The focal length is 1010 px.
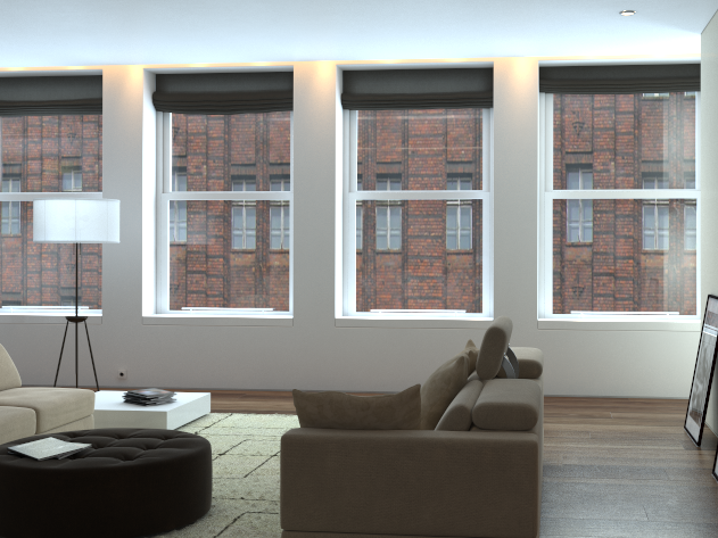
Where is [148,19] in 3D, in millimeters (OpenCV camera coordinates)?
(-1545, -1837, 7521)

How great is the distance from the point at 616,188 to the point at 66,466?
6080 millimetres

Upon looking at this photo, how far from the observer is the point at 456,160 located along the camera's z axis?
9.41 meters

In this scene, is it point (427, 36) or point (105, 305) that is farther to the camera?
point (105, 305)

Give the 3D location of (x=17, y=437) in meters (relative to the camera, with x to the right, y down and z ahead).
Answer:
(-1.92, 0.95, 5.89)

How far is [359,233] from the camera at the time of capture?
956cm

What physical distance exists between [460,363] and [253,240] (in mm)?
5383

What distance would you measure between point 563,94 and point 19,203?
17.7ft

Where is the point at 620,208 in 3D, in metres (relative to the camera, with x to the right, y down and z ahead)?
(2.40, -0.55, 9.10)

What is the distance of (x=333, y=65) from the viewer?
9.24m

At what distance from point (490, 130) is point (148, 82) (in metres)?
3.28

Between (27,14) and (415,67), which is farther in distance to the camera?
(415,67)

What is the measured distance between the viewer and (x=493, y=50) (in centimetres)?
845

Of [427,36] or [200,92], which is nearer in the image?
[427,36]

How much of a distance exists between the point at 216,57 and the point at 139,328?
8.64 ft

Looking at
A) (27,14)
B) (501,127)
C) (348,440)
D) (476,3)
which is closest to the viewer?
(348,440)

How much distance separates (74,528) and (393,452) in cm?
154

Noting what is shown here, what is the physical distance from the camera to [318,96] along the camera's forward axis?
9272 mm

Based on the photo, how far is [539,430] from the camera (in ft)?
14.4

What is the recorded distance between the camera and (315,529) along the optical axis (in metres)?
3.96

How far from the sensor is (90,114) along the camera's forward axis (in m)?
10.0

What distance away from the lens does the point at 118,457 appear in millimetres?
4748

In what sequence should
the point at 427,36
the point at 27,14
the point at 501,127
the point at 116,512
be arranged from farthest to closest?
the point at 501,127 > the point at 427,36 > the point at 27,14 > the point at 116,512
